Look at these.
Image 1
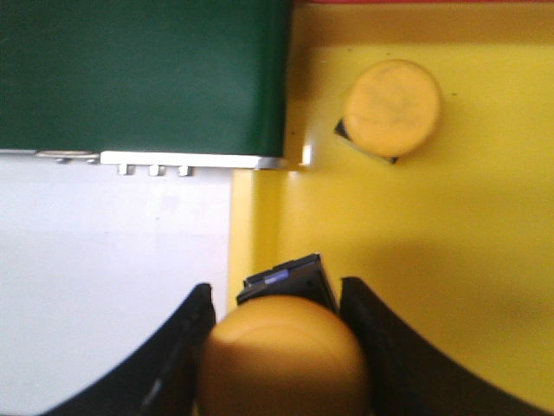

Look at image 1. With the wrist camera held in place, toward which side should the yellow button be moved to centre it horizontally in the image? left
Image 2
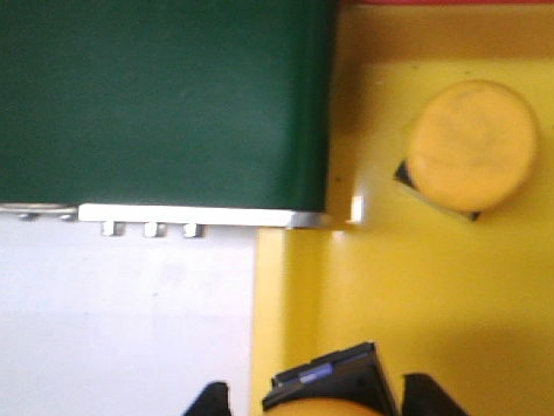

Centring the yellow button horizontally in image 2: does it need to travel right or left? left
